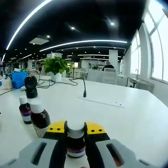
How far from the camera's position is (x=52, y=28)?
97.05 inches

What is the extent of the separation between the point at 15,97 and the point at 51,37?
166.33 inches

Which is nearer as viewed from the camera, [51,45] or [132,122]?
[132,122]

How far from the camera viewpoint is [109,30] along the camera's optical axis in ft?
8.35

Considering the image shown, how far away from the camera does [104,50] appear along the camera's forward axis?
16.587ft

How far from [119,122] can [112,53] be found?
537.6 centimetres

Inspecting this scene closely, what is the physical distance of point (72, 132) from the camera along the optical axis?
0.08m

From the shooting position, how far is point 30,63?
4505 mm

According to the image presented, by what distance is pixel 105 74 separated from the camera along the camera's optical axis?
1.08 metres

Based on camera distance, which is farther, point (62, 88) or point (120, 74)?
point (120, 74)

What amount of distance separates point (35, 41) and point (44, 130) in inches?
188.03

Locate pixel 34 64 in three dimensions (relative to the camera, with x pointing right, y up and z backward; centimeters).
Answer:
(-371.7, 155.8, -461.0)

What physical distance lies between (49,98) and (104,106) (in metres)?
0.32

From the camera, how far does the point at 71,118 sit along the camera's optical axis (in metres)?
0.26

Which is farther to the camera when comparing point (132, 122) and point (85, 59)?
point (85, 59)

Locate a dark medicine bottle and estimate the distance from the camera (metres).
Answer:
(76,140), 0.084 metres

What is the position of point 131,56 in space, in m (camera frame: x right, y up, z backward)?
(2.627, 1.519, -3.223)

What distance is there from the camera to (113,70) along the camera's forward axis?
2.23 m
